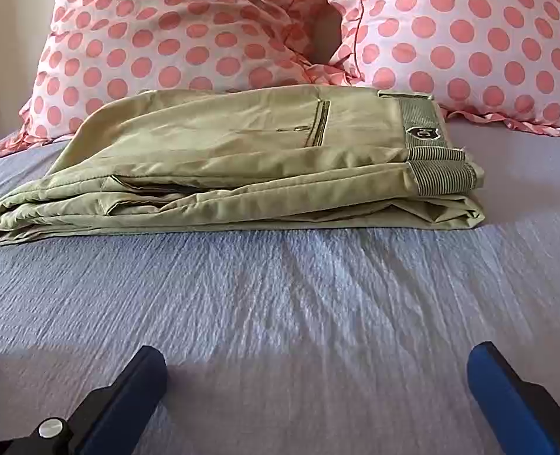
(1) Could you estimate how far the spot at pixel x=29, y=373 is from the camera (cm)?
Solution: Close to 11.2 centimetres.
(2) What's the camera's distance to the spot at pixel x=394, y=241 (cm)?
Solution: Looks like 17.1 centimetres.
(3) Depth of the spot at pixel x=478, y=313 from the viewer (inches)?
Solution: The camera is 4.9 inches from the spot at pixel x=478, y=313.
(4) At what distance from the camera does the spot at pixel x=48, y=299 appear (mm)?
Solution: It's roughly 150 millimetres from the lens.
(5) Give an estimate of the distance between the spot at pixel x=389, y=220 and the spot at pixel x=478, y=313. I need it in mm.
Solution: Looks like 69 millimetres.
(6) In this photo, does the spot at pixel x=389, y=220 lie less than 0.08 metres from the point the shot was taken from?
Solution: no
